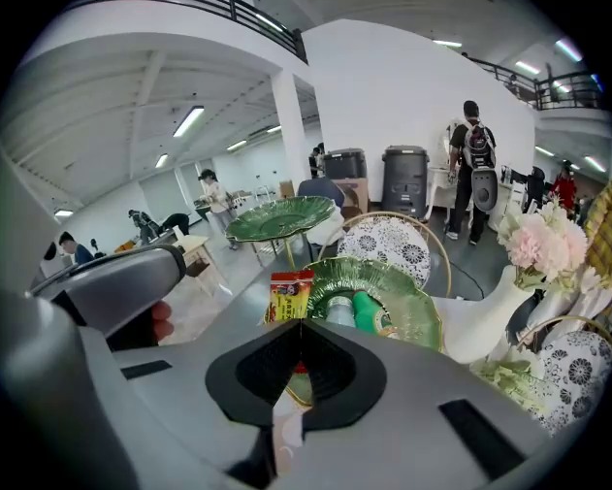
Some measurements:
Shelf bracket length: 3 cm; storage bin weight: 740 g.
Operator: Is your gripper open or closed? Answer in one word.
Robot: Open
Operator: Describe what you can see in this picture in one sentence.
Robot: My dark gripper jaws point at a table with a green dish holding a red-and-yellow packet and a green container, next to pink flowers and patterned plates, while people move around a large white room behind.
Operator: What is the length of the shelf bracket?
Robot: The shelf bracket is 3 cm long.
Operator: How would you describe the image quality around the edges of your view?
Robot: The edges are strongly curved by a wide-angle lens and fade to black in the corners.
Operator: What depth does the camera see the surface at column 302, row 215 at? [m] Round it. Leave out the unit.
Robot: 0.2
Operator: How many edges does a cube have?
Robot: A cube has 12 edges.
